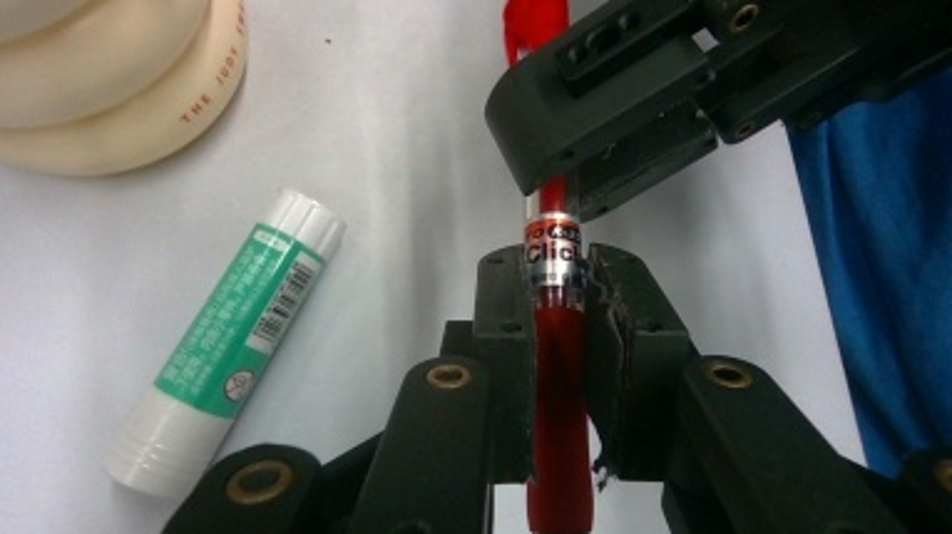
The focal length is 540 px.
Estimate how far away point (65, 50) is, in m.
0.135
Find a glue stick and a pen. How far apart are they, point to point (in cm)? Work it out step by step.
Glue stick: pixel (180, 420), depth ~ 15.2 cm
Pen: pixel (535, 8), depth ~ 10.7 cm
Offset in the image plane ~ 13.6 cm
Depth offset = 15.2 - 10.7 = 4.5 cm
Straight-line distance = sqrt(offset in the image plane**2 + depth offset**2) = sqrt(13.6**2 + 4.5**2) = 14.3 cm
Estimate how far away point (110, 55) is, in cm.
14.2
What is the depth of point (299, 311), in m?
0.186
